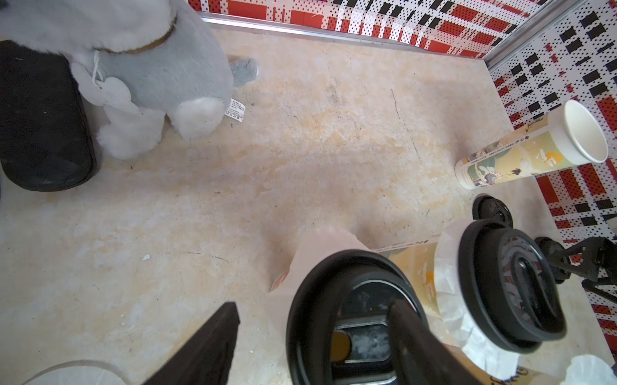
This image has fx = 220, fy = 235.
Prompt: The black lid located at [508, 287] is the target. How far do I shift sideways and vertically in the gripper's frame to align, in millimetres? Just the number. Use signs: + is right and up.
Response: [133, -33]

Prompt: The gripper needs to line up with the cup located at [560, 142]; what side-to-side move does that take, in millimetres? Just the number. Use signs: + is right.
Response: 332

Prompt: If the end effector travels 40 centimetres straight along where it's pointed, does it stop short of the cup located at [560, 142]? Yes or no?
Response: no

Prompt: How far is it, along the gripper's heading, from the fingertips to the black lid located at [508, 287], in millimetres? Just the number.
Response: 40

